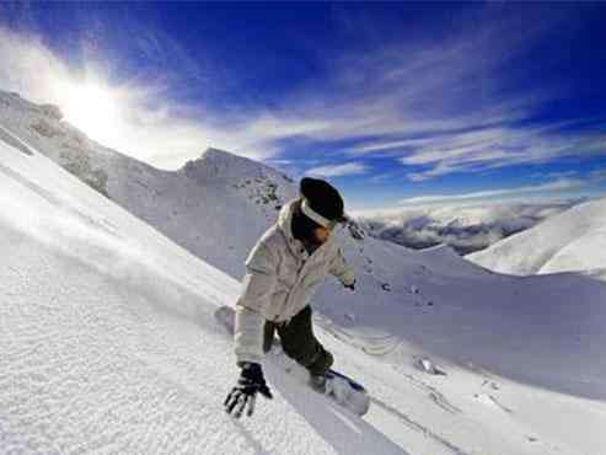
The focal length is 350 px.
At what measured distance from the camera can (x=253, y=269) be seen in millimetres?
1855

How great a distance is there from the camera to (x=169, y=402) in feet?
3.98

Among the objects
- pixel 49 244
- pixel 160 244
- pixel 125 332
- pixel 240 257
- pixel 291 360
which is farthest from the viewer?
pixel 240 257

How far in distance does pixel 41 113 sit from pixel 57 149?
17.6ft

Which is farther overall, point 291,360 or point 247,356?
point 291,360

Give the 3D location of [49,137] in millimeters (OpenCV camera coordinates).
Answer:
(-13098, -4664, 17205)

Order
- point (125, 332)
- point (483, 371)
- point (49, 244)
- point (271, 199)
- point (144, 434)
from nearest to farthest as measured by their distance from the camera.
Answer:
1. point (144, 434)
2. point (125, 332)
3. point (49, 244)
4. point (483, 371)
5. point (271, 199)

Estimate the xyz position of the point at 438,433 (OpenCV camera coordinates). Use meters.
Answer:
(1.12, 1.72, 2.99)

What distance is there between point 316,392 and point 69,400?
5.20ft

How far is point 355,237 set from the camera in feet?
78.1

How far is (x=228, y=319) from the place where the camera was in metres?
2.38

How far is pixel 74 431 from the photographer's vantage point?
0.89m

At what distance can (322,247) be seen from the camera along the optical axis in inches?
83.4

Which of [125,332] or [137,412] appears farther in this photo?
[125,332]

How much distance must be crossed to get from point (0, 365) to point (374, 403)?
2.58 m

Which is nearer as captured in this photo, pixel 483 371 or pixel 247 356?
pixel 247 356

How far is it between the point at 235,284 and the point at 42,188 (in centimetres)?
284

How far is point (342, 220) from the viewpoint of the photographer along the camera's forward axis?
79.7 inches

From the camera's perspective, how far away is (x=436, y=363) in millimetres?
10319

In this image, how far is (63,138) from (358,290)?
17178 mm

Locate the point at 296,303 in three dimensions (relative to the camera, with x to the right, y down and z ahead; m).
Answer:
(-0.04, 0.48, 2.20)

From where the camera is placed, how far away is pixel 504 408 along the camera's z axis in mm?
6562

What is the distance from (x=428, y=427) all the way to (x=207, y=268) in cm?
357
